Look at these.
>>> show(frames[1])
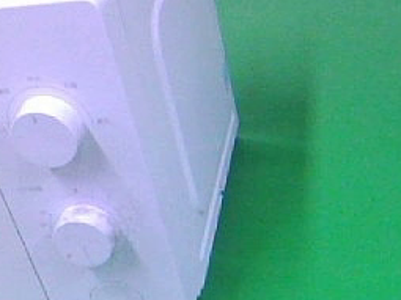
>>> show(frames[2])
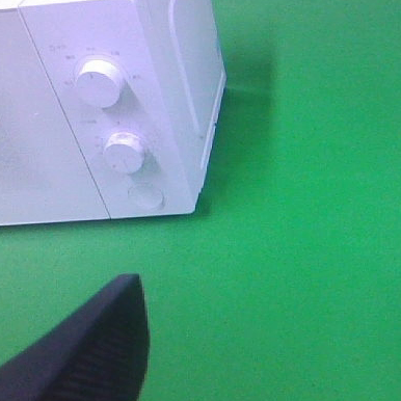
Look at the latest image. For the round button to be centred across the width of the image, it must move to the right.
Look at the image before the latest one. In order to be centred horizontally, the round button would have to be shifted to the right.
